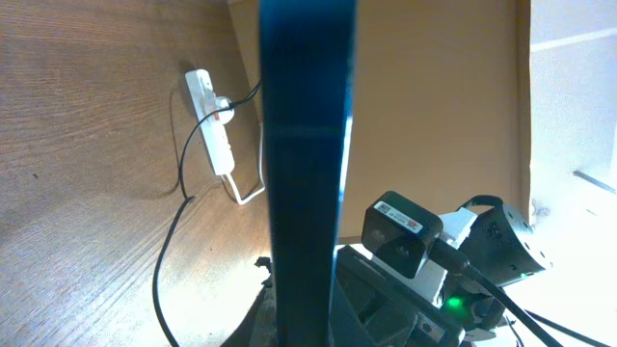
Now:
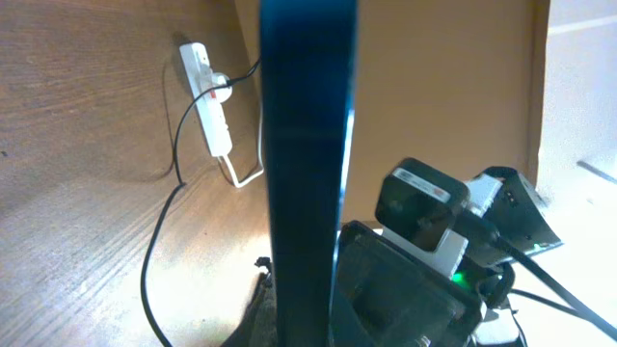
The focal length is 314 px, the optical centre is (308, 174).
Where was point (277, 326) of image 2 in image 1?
on the gripper
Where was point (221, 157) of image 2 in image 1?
[224, 175]
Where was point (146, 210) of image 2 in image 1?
[156, 226]
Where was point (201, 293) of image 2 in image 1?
[207, 307]
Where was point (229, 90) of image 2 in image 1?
[232, 112]
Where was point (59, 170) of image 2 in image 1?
[80, 189]
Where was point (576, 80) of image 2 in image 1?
[566, 93]
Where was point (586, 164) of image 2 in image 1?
[582, 173]
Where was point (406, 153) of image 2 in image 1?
[402, 168]
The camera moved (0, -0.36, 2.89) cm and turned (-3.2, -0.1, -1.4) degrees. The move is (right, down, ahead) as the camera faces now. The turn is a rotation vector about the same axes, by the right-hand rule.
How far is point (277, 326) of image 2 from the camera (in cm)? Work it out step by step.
In image 1: it moves with the camera, so can't triangulate
Estimated depth: about 6.5 cm
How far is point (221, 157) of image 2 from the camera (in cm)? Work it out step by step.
In image 1: (224, 175)
Lens distortion: small
With the camera's turn undone = (224, 175) rotated by (3.2, 0.1, 1.4) degrees = (225, 155)
Parallax in x = 225 - 221 = 4 px, too small to triangulate
Estimated depth: about 64.4 cm
